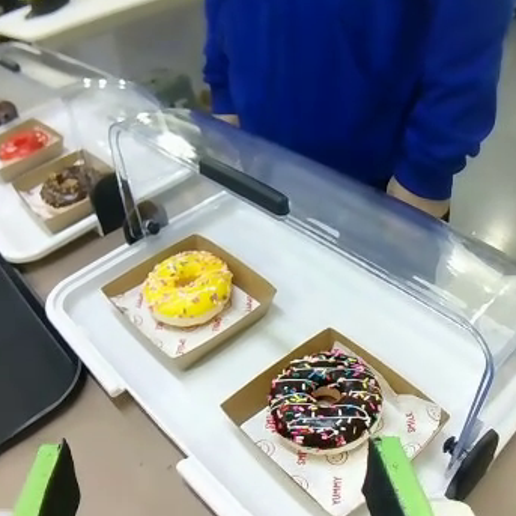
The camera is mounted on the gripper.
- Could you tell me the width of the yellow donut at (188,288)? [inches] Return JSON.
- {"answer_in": 3.5}
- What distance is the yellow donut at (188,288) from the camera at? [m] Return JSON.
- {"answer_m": 0.541}
